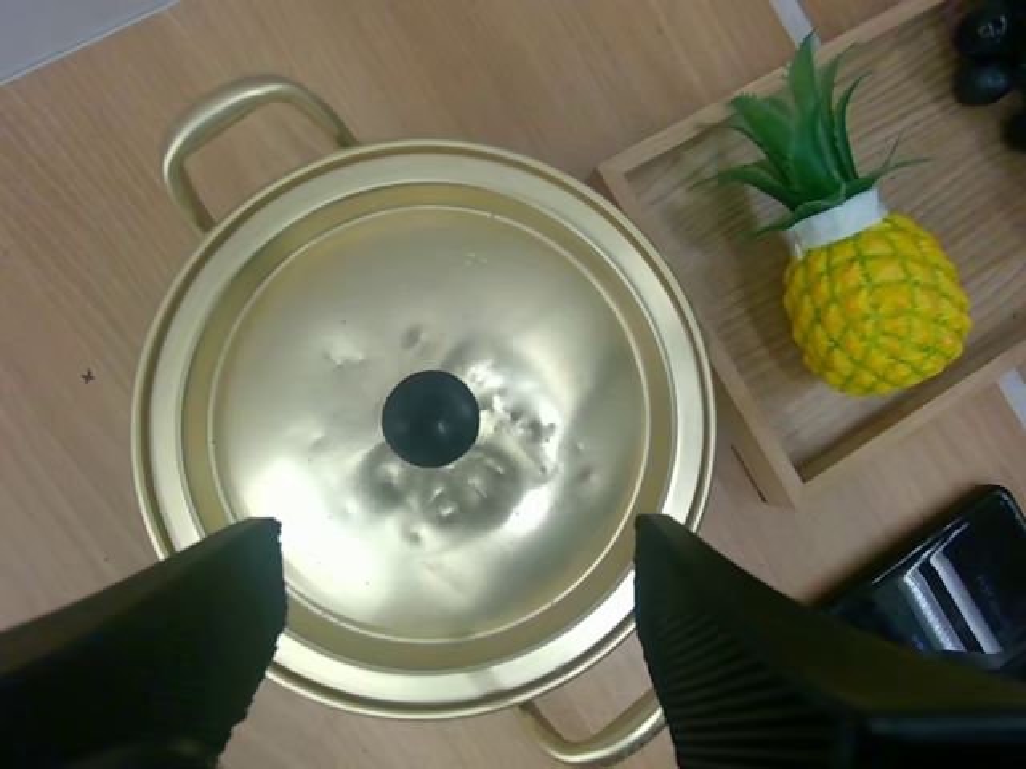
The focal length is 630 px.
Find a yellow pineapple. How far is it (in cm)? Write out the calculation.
Location: (874, 297)
Endpoints: (782, 97), (913, 384)
Size in pixels = √((913 - 782)² + (384 - 97)²) = 315 px
Actual size ≈ 11.5 cm
Depth = focal length × actual size / size in pixels = 630 × 11.5 / 315 = 23.0 cm
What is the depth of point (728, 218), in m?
0.270
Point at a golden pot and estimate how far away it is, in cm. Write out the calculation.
Location: (460, 585)
Endpoints: (358, 711), (472, 144)
Size in pixels = √((472 - 358)² + (711 - 144)²) = 578 px
Actual size ≈ 17.2 cm
Depth = focal length × actual size / size in pixels = 630 × 17.2 / 578 = 18.7 cm
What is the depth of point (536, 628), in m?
0.188
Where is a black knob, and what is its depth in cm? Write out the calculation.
Location: (428, 415)
Endpoints: (430, 370), (430, 467)
Size in pixels = 467 - 370 = 97 px
Actual size ≈ 2.7 cm
Depth = focal length × actual size / size in pixels = 630 × 2.7 / 97 = 17.5 cm
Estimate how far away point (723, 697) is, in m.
0.074
